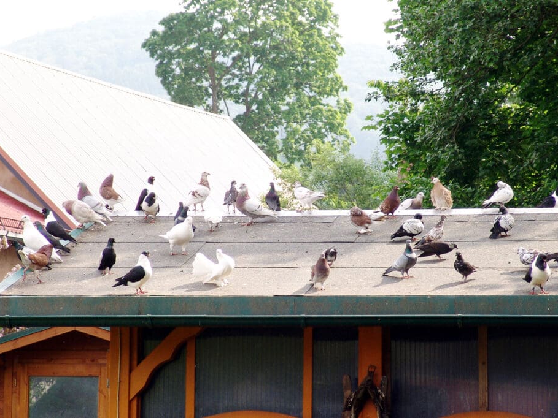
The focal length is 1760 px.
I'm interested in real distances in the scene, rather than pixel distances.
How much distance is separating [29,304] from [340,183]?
58.3 metres

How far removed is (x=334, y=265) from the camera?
652 inches

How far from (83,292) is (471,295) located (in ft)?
11.9

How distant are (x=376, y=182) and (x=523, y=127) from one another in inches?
1110

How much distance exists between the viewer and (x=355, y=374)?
51.7ft

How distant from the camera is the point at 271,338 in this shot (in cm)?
1636

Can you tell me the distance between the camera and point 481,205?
41.7 metres

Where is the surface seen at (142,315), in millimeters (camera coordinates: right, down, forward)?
(-1140, 892, 14634)

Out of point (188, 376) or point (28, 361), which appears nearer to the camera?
point (188, 376)

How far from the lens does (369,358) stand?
51.2 ft

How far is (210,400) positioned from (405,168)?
31492 mm

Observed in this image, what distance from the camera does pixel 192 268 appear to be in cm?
1708

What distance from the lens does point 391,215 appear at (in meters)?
20.4

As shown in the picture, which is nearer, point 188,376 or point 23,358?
point 188,376

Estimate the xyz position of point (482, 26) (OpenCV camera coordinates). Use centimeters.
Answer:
(444, -399, 3834)

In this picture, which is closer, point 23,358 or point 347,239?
point 347,239

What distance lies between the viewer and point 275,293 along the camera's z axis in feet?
48.4

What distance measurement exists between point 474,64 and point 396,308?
27329mm

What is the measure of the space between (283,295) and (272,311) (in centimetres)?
24

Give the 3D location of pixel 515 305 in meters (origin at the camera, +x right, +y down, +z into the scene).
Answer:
(1.85, 0.76, 13.70)

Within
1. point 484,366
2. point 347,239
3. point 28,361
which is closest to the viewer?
point 484,366

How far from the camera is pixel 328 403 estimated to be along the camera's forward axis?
52.1 ft

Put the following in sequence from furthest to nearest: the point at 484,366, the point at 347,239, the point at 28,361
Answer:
1. the point at 28,361
2. the point at 347,239
3. the point at 484,366
